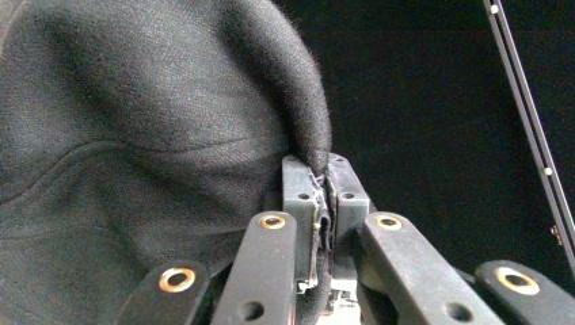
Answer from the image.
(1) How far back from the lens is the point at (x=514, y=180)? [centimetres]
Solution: 97.3 cm.
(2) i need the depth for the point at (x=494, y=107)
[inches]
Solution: 38.6 in.
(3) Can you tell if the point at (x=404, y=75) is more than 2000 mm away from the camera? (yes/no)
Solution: No.
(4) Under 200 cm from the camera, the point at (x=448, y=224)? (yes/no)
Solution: Yes.
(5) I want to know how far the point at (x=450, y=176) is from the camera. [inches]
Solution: 42.7 in.
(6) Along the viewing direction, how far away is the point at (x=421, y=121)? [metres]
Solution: 1.120 m.
